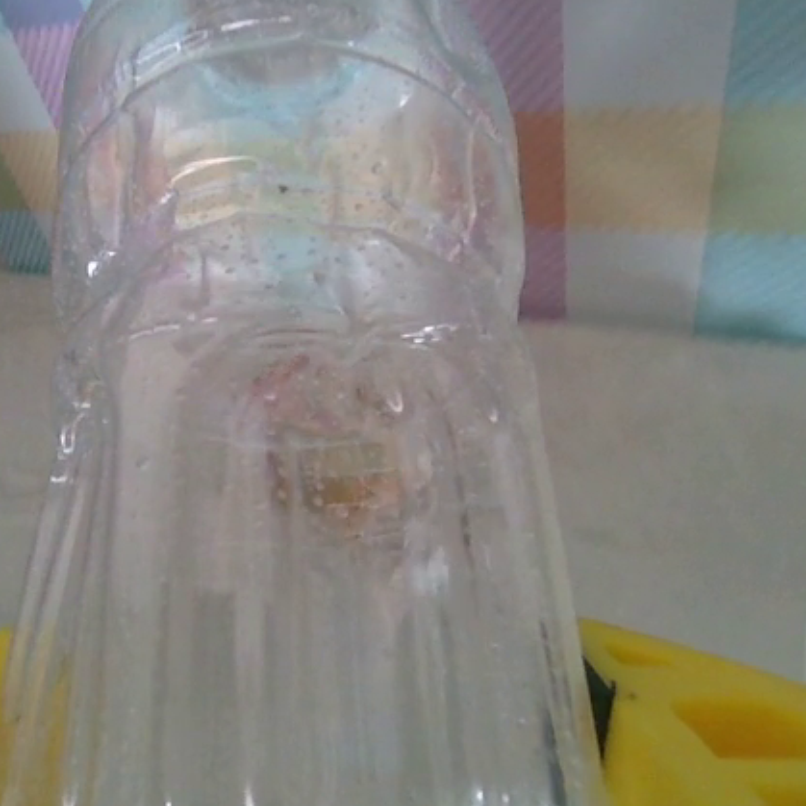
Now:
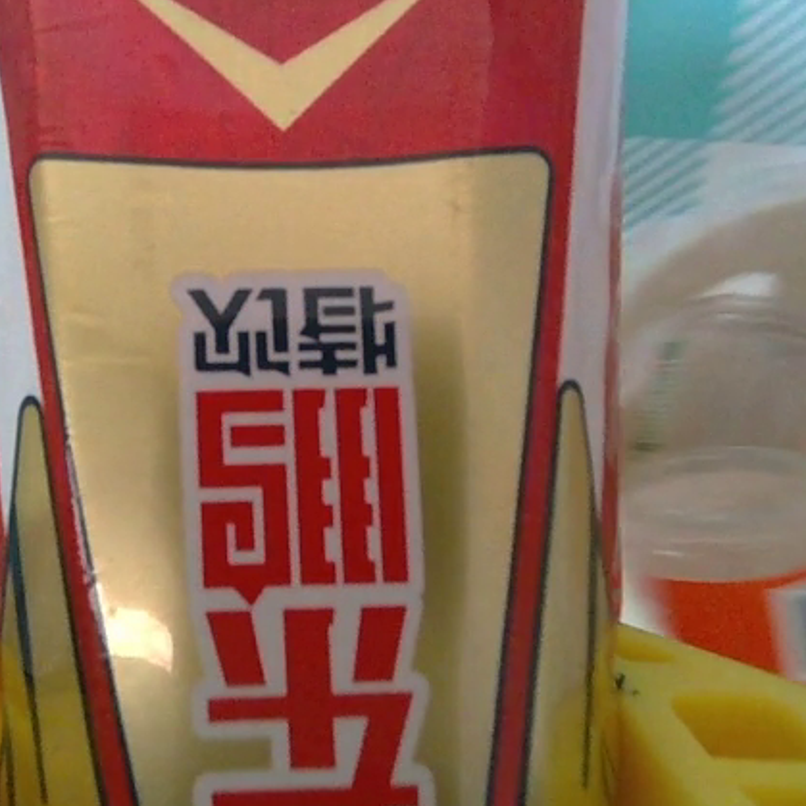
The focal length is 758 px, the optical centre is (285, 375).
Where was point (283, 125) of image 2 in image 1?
out of view
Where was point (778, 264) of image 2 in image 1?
out of view
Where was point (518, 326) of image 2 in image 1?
out of view
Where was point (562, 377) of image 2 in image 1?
out of view
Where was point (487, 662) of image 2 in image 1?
out of view
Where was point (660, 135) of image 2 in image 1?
out of view
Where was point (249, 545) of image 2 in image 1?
out of view
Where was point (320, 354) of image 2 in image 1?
out of view
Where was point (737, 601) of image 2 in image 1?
out of view
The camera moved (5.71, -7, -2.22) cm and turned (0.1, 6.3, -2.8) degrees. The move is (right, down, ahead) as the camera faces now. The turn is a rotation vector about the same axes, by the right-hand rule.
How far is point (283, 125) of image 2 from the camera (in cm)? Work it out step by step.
Same point in image 1: out of view, so can't triangulate
Estimated depth: about 6.0 cm
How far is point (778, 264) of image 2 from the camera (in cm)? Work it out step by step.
Same point in image 1: out of view, so can't triangulate
Estimated depth: about 27.1 cm
